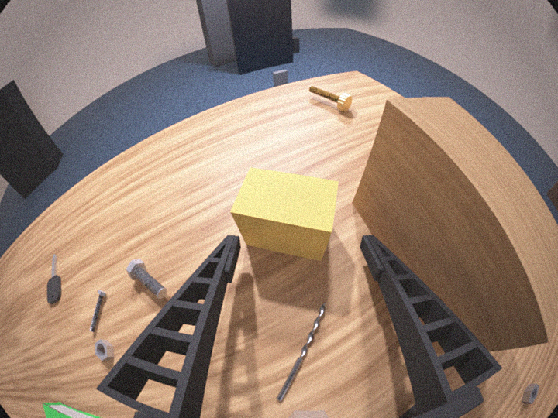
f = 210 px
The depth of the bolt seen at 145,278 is 10.3 centimeters.
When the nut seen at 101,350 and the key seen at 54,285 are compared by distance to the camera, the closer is the nut.
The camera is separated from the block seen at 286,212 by 9.0 centimeters.
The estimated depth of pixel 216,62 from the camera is 217.1 centimeters.
